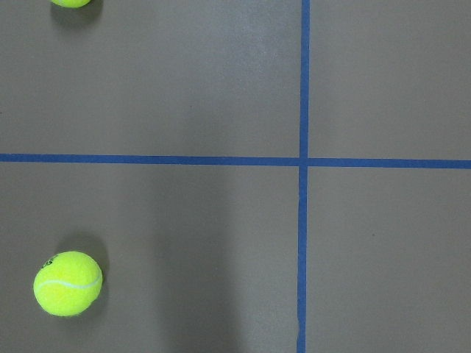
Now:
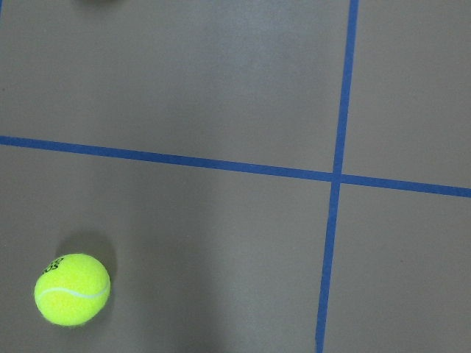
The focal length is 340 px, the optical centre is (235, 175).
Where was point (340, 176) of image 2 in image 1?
[306, 159]
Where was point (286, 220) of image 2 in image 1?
[260, 206]
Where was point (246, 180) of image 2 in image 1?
[220, 172]
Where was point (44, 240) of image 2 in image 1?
[44, 242]
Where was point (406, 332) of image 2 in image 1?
[386, 304]
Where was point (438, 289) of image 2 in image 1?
[414, 260]
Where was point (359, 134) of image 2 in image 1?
[321, 119]
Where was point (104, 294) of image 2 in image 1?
[96, 285]
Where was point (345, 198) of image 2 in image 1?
[314, 181]
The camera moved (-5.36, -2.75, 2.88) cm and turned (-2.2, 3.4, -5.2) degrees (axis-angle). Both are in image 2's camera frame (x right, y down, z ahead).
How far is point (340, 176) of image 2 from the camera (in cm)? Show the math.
Match in image 1: (306, 159)
Lens distortion: small
With the camera's turn undone = (306, 159) rotated by (2.2, -3.4, 5.2) degrees = (287, 152)
Parallax in x = 287 - 340 = -53 px
Pixels from centre = 287 - 235 = 52 px
Depth = (focal length * move right - pixels from centre * move ahead) / parallax = (340 * (-5.36) - 52 * 2.88) / (-53) = (-1822.4 - 149.76) / (-53) = -1972.16 / (-53) = 37.2 cm
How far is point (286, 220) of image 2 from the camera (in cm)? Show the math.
Match in image 1: (260, 206)
Lens distortion: small
With the camera's turn undone = (260, 206) rotated by (2.2, -3.4, 5.2) degrees = (237, 194)
Parallax in x = 237 - 286 = -49 px
Pixels from centre = 237 - 235 = 2 px
Depth = (focal length * move right - pixels from centre * move ahead) / parallax = (340 * (-5.36) - 2 * 2.88) / (-49) = (-1822.4 - 5.76) / (-49) = -1828.16 / (-49) = 37.3 cm
